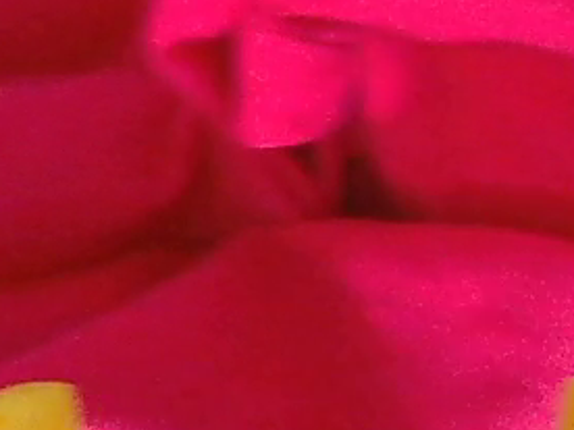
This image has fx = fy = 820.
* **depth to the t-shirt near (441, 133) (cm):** 17
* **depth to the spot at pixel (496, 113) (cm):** 16
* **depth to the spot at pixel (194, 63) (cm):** 17
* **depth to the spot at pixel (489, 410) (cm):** 16
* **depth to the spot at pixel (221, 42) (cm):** 17
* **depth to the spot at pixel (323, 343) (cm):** 18
